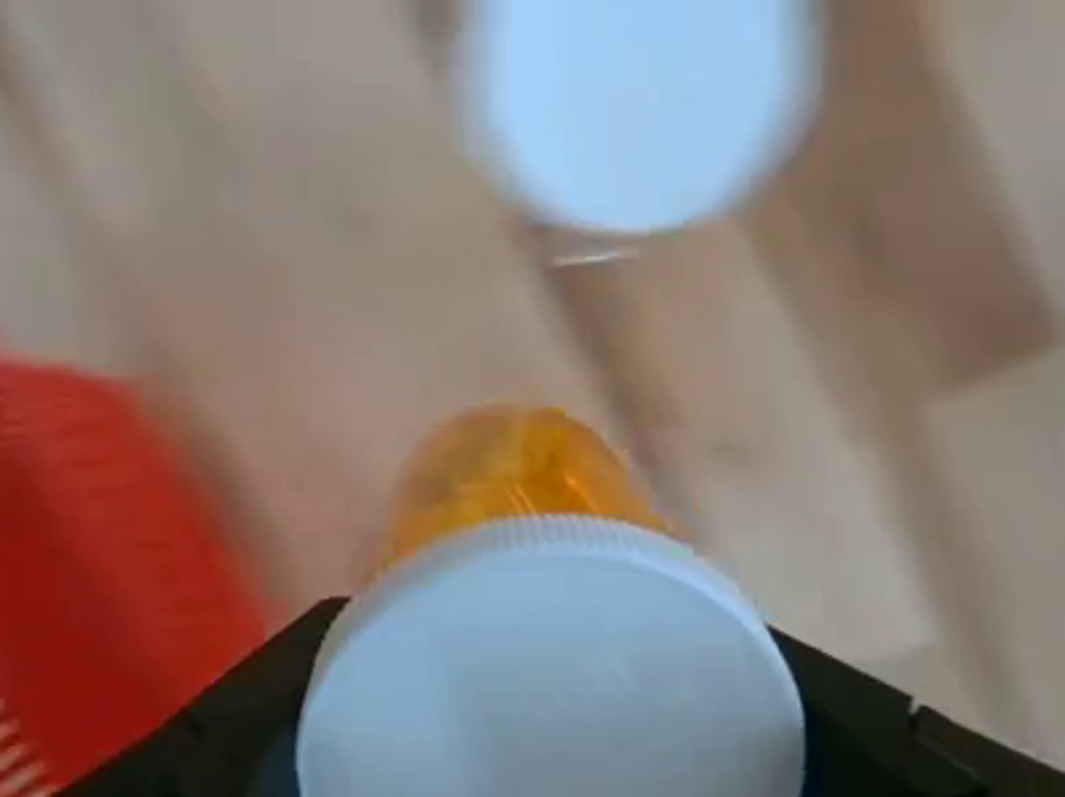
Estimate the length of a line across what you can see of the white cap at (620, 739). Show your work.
Physical size ≈ 4.2 cm
Opposite edges: (298, 739), (801, 739)
Size in the image = 801 - 298 = 503 px
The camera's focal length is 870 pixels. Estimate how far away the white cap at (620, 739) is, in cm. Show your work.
Depth = focal length · physical size / size in the image = 870 · 4.2 / 503 = 7.3 cm
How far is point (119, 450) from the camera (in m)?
0.191
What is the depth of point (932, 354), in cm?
17.5
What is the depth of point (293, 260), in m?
0.204
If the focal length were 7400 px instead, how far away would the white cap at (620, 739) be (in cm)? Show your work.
Depth = focal length · physical size / size in the image = 7400 · 4.2 / 503 = 61.8 cm
